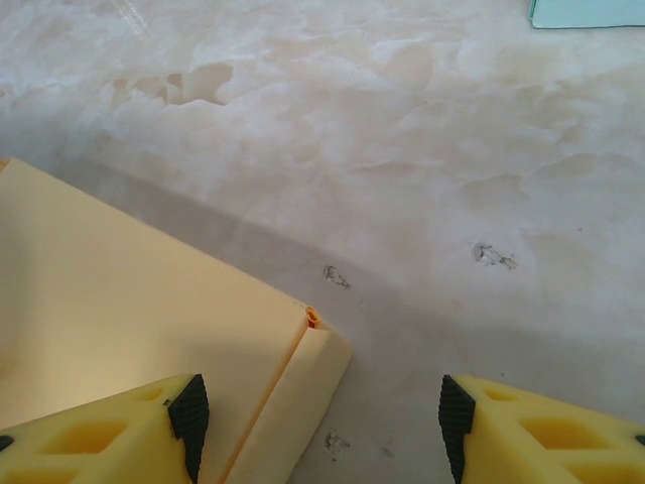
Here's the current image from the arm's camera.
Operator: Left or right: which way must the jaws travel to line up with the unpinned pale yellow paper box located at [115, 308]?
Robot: left
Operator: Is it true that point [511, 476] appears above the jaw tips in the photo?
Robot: no
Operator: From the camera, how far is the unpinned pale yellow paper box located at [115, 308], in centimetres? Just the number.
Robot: 11.1
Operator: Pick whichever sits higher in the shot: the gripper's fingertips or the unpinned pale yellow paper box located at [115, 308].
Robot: the unpinned pale yellow paper box located at [115, 308]
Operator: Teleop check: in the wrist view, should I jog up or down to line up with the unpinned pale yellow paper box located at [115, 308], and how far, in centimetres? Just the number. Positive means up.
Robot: +0.8
